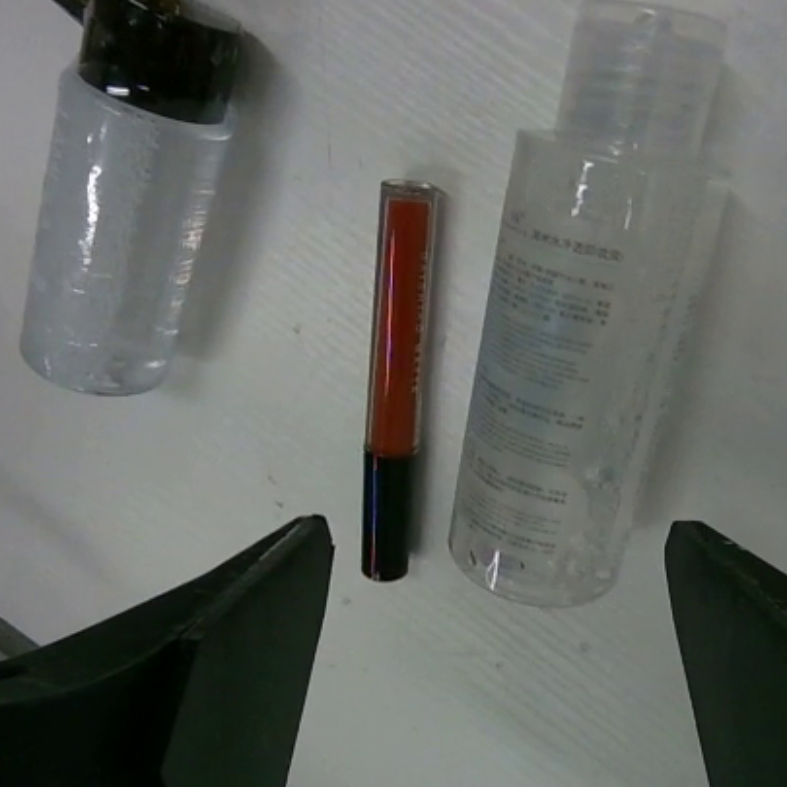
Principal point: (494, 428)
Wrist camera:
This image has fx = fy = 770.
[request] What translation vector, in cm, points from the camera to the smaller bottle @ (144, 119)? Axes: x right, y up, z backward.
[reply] [-7.2, 6.4, -15.6]
